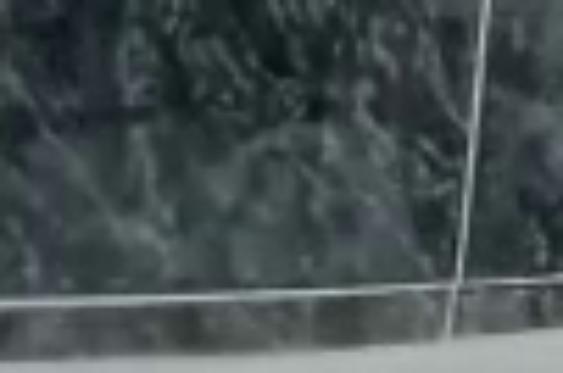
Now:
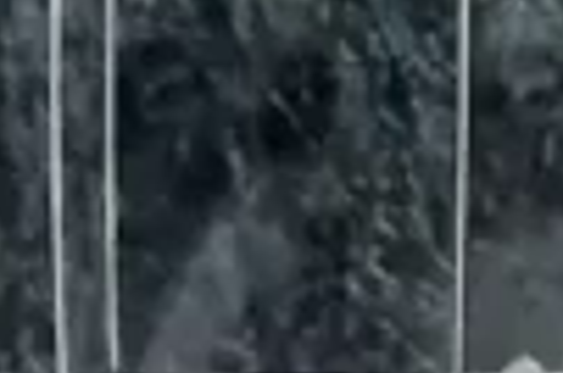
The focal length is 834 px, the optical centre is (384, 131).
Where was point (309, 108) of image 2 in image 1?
out of view
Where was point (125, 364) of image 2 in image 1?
out of view
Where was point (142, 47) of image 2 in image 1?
out of view
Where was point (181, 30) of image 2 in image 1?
out of view
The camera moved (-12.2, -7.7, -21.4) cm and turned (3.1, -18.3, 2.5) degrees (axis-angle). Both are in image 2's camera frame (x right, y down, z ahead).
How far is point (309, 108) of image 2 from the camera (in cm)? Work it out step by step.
In image 1: out of view, so can't triangulate
Estimated depth ≈ 50.5 cm
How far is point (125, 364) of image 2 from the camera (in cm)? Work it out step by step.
In image 1: out of view, so can't triangulate
Estimated depth ≈ 50.3 cm
